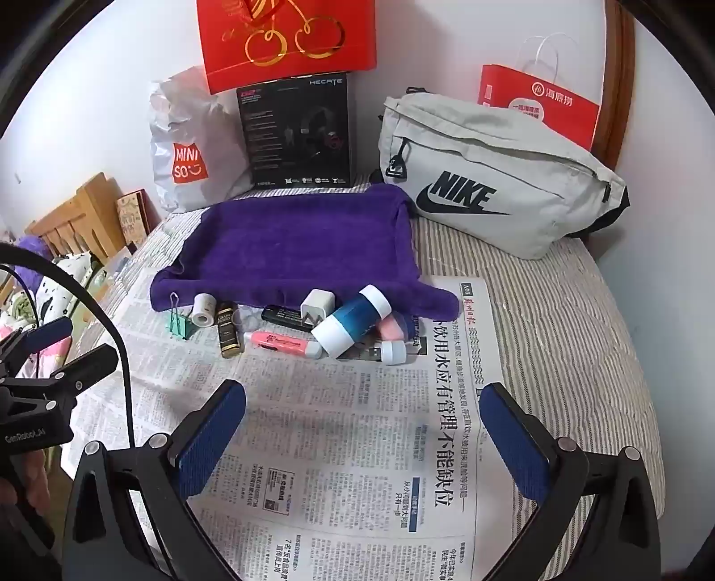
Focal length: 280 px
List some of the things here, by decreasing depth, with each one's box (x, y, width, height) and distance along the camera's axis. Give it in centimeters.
1. black box: [237, 73, 118, 116], 42.6 cm
2. white plastic bag: [150, 67, 102, 145], 39.0 cm
3. purple towel: [150, 184, 309, 136], 37.8 cm
4. white Nike bag: [379, 93, 249, 166], 31.4 cm
5. green binder clip: [166, 292, 30, 48], 28.4 cm
6. white tape roll: [190, 293, 27, 35], 28.3 cm
7. white power adapter: [300, 289, 35, 36], 27.1 cm
8. pink highlighter: [244, 331, 79, 28], 26.6 cm
9. blue white bottle: [312, 285, 80, 73], 25.1 cm
10. newspaper: [62, 272, 451, 309], 19.6 cm

